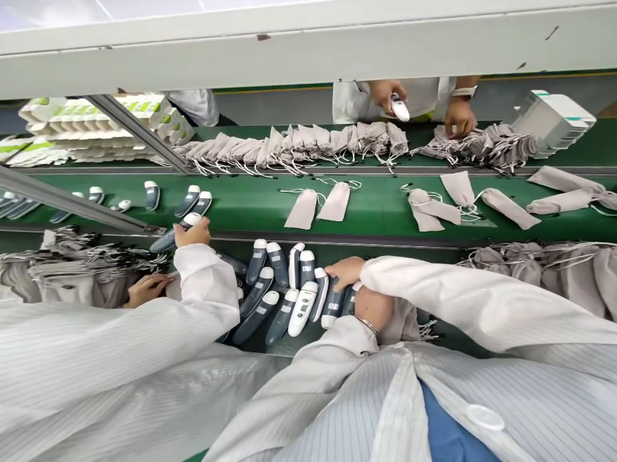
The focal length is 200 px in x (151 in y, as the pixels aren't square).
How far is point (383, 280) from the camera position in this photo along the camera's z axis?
12.80 inches

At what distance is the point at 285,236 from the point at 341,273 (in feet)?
0.718

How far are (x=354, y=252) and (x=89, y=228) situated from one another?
35.10 inches

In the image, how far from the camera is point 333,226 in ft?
1.957

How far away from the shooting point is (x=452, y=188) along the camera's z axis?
1.922 ft

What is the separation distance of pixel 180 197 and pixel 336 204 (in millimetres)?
583

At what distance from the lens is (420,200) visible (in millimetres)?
512

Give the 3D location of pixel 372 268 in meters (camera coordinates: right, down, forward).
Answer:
(0.110, 0.085, 0.336)

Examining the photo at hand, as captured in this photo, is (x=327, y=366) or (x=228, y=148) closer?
(x=327, y=366)

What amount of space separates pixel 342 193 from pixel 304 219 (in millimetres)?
159

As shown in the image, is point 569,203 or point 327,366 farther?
point 569,203

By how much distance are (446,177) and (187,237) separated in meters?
0.776

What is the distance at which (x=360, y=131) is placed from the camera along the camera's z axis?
74.7cm

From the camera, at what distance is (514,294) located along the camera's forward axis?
20.4 centimetres

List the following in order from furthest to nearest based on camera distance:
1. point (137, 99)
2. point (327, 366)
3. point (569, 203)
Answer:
point (137, 99) → point (569, 203) → point (327, 366)

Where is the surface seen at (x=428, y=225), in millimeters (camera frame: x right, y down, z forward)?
(335, -21, 537)

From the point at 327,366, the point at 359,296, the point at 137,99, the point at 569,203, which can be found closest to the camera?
the point at 327,366

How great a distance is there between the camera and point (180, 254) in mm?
450

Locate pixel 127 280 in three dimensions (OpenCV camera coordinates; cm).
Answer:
(-48.2, 17.8, 59.1)

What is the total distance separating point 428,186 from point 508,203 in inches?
8.80

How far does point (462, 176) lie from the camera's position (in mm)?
604

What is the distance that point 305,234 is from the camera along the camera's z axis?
589mm
